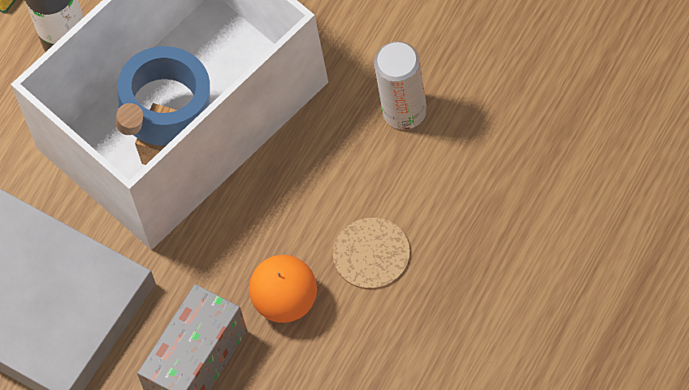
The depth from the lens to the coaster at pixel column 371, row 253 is 3.61 metres.
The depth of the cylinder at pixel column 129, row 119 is 3.56 metres.
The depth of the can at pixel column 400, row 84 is 3.57 metres.
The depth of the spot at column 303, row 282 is 3.54 metres.
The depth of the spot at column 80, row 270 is 3.60 metres.
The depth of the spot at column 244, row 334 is 3.58 metres.
